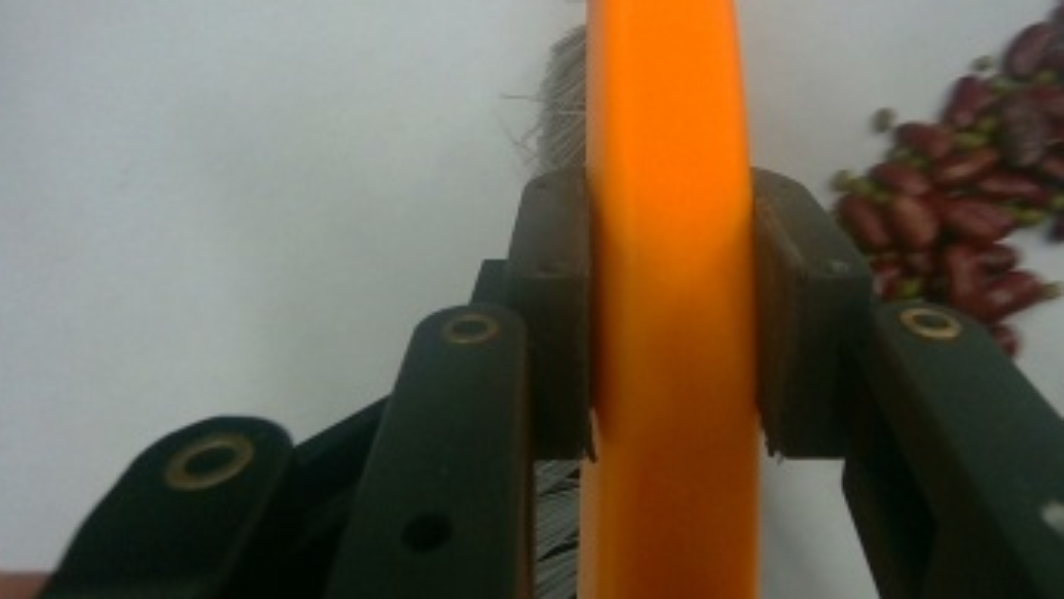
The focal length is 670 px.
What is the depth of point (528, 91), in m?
0.169
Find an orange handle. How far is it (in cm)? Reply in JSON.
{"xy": [667, 544], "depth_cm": 8.3}
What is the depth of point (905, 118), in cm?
15.4
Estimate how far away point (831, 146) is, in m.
0.155
